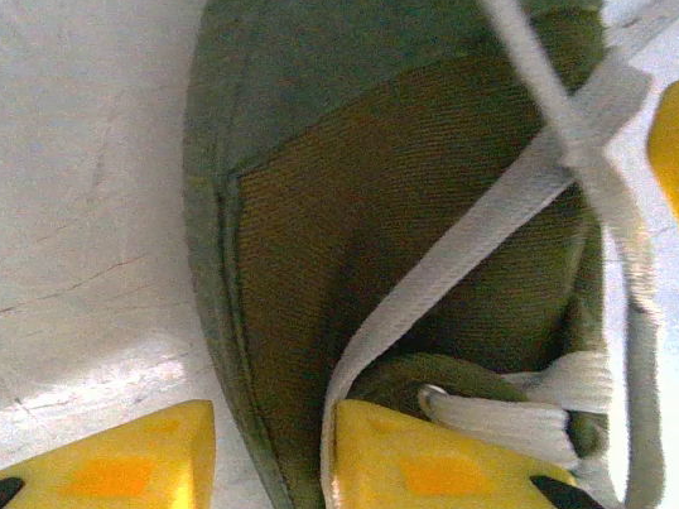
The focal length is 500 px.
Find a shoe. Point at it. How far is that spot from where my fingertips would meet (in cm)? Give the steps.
Where the fingertips would meet: at (275, 426), depth ≈ 9.3 cm
Shoe: at (361, 104), depth ≈ 8.4 cm
Ahead = object depth − fingertip depth = 8.4 − 9.3 = -0.9 cm
Right of the fingertips ≈ 1.4 cm
Down from the fingertips ≈ -5.8 cm
Straight-line distance = √(ahead² + right² + down²) = √((-0.9)² + 1.4² + (-5.8)²) = 6.0 cm
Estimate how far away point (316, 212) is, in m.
0.083
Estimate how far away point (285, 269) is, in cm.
8.2
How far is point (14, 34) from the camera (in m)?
0.083
